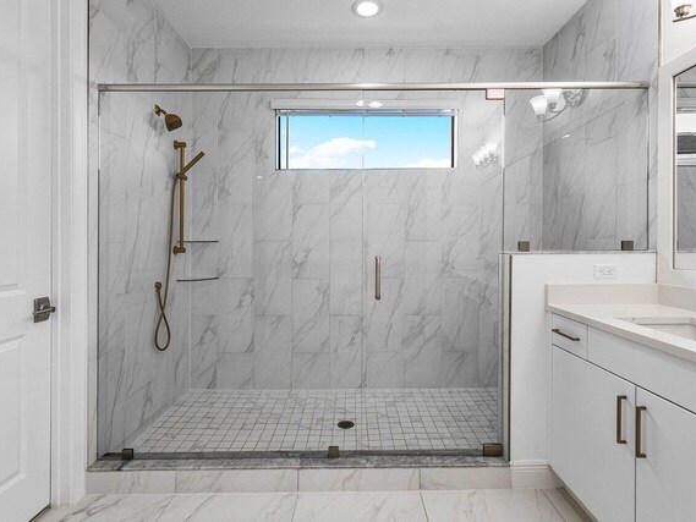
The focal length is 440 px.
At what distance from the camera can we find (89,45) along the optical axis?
211cm

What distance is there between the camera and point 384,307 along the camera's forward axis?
7.66 ft

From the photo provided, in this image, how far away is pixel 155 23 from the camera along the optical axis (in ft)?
9.24

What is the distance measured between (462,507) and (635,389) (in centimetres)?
96

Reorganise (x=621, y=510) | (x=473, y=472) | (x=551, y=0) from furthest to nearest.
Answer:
(x=551, y=0), (x=473, y=472), (x=621, y=510)

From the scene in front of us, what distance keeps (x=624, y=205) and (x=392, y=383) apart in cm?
148

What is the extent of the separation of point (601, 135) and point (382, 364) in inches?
63.2

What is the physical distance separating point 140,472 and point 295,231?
137 centimetres

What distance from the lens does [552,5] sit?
275 cm

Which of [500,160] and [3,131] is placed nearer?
[3,131]

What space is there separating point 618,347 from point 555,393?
0.57 metres

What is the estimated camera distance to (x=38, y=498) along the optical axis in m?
1.88

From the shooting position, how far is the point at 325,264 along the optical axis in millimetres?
2380

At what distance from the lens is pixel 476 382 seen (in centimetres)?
229

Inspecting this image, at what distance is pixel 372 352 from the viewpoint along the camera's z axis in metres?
2.34

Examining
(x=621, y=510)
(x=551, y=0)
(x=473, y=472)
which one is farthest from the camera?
(x=551, y=0)

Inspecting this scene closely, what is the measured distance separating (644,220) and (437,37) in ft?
6.42

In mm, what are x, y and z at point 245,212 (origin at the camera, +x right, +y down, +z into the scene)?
(-552, -264, 2393)

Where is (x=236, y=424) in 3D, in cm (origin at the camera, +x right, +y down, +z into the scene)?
(-59, 88, 238)

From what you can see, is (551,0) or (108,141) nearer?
(108,141)

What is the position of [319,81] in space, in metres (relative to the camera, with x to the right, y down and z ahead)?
(-0.21, -1.36, 3.34)

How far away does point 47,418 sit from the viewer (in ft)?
6.35

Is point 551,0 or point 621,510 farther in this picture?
point 551,0
